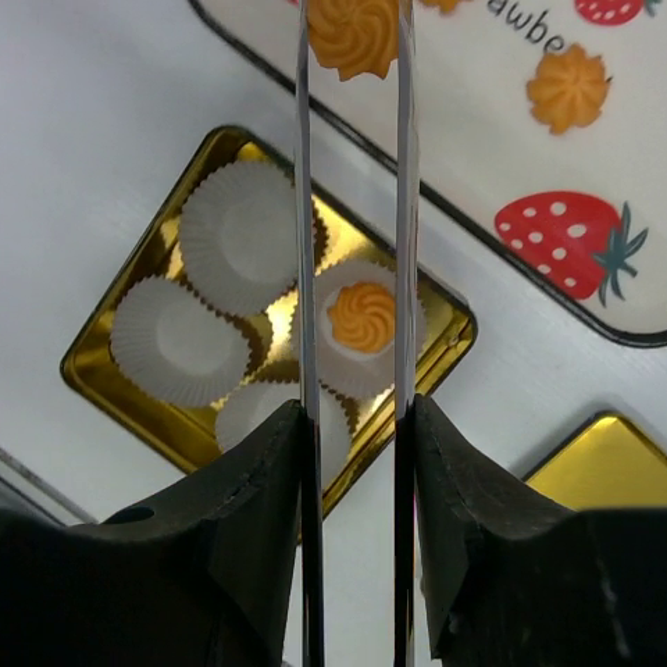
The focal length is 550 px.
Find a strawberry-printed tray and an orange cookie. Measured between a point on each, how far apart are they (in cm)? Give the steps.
Strawberry-printed tray: pixel (624, 145), depth ≈ 29.8 cm
Orange cookie: pixel (569, 86), depth ≈ 29.3 cm
Gap across the image ≈ 4.4 cm
Depth gap = 29.8 − 29.3 = 0.5 cm
Total distance = √(gap across the image² + depth gap²) = √(4.4² + 0.5²) = 4.4 cm
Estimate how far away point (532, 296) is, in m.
0.32
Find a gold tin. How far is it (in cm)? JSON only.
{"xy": [177, 431], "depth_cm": 32.5}
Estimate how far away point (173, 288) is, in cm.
31.4
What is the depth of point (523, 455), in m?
0.34
